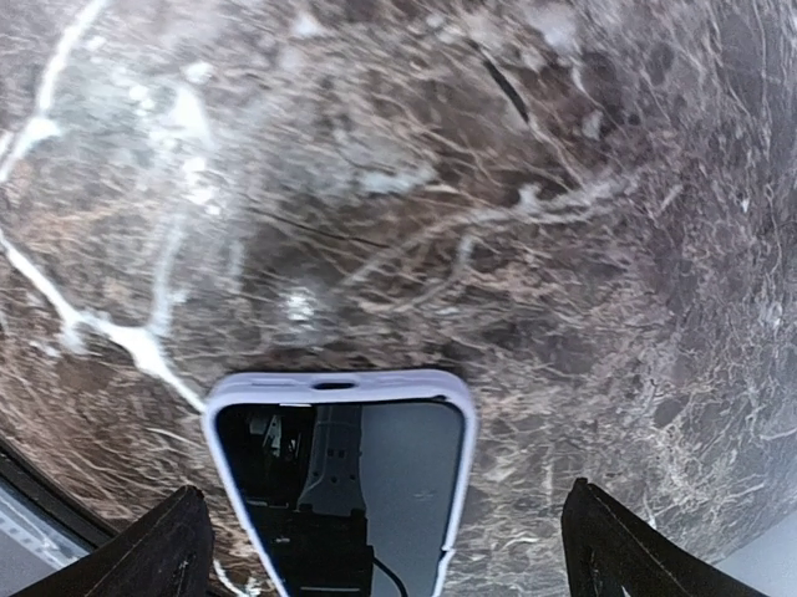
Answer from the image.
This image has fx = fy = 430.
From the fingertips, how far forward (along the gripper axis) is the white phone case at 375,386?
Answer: It's 29 mm.
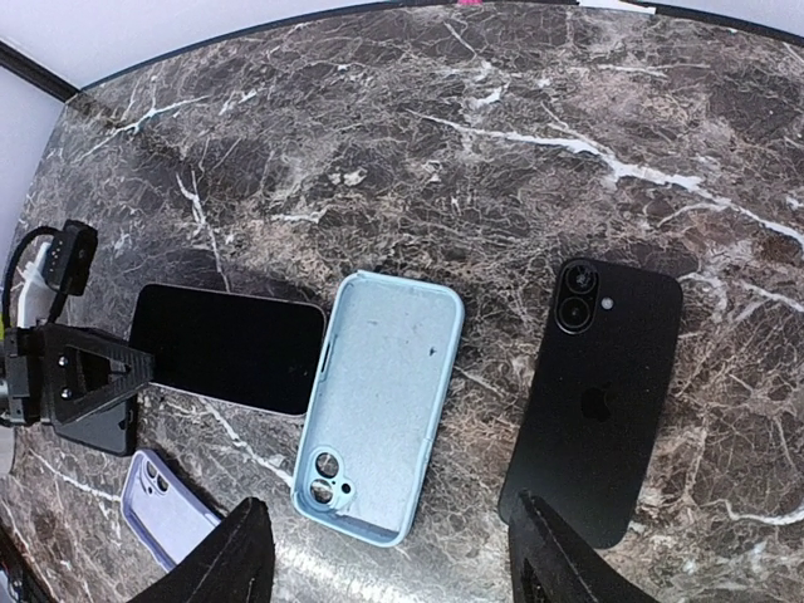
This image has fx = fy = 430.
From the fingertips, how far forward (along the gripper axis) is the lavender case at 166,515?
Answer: It's 118 mm.
